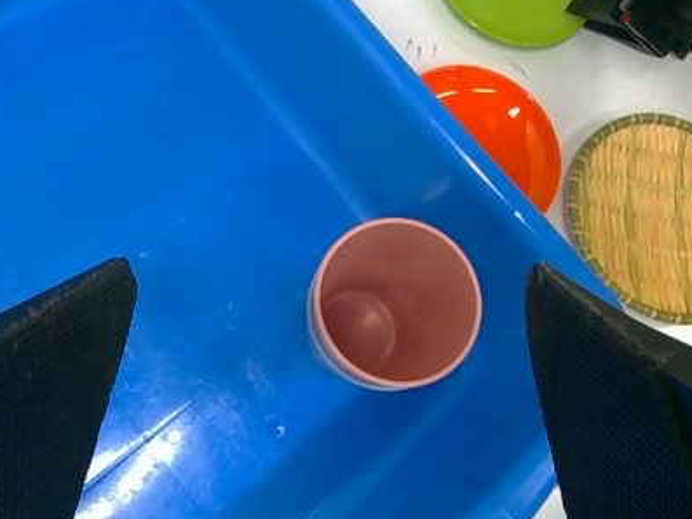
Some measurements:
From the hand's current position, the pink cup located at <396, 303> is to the right.
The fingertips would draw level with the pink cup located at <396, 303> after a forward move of 154 mm.
